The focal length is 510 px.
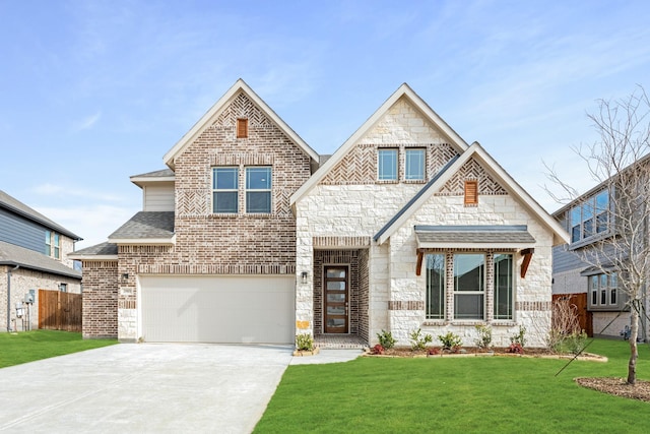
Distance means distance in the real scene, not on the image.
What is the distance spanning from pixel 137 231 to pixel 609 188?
1418 cm

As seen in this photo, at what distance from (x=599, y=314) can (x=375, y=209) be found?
13.7 meters

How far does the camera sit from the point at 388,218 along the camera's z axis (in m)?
15.6

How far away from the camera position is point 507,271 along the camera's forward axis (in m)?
14.4

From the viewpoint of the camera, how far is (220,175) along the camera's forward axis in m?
17.7

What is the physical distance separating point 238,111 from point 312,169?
10.9 ft

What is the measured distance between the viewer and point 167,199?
19.3 metres

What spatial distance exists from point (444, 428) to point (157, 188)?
15511 millimetres

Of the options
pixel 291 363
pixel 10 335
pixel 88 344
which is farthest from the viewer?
pixel 10 335

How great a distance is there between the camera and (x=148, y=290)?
57.2 feet

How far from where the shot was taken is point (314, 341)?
16.6 meters

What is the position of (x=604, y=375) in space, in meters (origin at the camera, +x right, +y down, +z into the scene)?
(5.46, 3.09, 9.91)

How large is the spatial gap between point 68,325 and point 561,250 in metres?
25.6

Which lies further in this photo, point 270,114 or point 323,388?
point 270,114

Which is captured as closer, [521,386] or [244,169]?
[521,386]

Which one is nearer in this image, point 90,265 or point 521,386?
point 521,386

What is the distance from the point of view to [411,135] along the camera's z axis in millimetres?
16219

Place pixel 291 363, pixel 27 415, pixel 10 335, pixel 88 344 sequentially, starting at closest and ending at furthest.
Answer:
pixel 27 415 → pixel 291 363 → pixel 88 344 → pixel 10 335

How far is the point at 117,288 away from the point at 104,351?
11.3ft

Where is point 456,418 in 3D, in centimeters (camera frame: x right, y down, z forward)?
(179, 273, 691)

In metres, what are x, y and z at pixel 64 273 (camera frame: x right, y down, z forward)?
(-14.30, 3.12, 27.89)

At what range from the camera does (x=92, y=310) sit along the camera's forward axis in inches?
711

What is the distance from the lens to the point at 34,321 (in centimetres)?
2394
